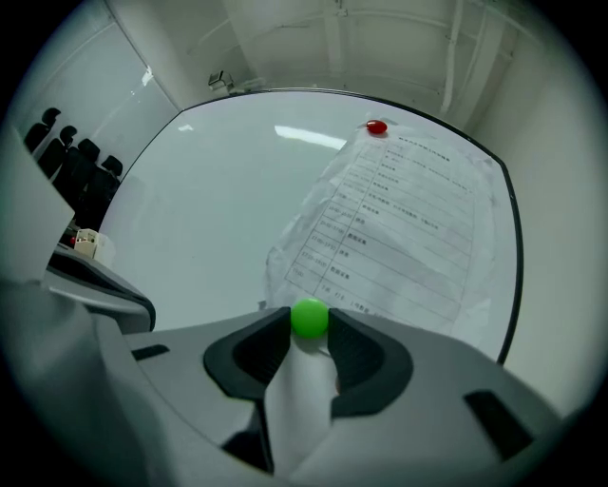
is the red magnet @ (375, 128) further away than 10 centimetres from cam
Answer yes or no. yes
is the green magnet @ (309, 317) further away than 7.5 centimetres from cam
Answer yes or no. yes
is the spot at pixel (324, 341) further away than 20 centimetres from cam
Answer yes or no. no
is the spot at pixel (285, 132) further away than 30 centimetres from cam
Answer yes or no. no
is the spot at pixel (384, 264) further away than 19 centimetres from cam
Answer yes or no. no
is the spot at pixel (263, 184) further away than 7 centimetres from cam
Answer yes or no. yes
